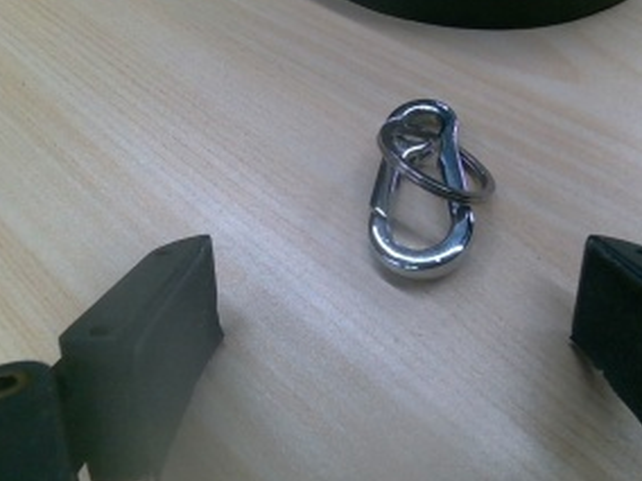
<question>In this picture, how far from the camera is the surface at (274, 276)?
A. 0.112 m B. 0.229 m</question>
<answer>A</answer>
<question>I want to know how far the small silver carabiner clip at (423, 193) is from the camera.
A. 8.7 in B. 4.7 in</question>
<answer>B</answer>
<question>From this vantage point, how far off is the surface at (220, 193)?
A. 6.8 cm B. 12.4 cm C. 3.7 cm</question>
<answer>B</answer>
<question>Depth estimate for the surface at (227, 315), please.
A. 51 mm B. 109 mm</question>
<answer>B</answer>
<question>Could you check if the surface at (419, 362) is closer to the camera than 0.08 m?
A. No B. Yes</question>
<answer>A</answer>
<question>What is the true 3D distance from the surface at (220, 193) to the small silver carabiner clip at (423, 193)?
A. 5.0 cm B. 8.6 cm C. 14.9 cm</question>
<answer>A</answer>
